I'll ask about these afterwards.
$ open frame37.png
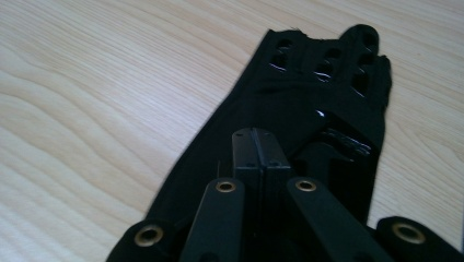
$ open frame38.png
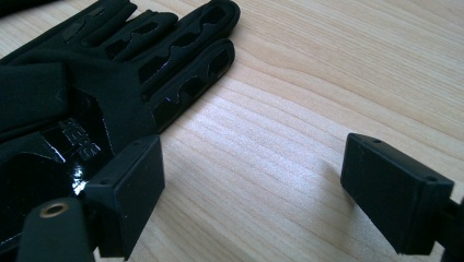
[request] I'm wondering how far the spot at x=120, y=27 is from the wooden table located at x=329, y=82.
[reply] My estimate is 126mm.
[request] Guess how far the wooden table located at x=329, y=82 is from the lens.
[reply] Roughly 134mm.
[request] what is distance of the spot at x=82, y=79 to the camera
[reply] The camera is 117mm from the spot at x=82, y=79.
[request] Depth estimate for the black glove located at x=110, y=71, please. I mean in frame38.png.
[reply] That's 120mm.
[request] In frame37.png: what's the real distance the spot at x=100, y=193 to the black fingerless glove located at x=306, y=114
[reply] My estimate is 128mm.
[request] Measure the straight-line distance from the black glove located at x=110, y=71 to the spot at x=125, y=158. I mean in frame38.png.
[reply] Roughly 69mm.
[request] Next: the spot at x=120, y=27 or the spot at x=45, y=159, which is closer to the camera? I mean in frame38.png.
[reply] The spot at x=45, y=159, it seems.
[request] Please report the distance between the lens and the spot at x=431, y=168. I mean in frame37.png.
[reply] Looks like 147mm.
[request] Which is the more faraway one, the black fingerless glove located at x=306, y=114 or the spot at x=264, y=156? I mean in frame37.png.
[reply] That's the black fingerless glove located at x=306, y=114.
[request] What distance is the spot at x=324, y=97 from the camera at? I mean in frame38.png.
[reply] The camera is 130mm from the spot at x=324, y=97.
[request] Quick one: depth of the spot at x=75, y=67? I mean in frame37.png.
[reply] Somewhere near 164mm.
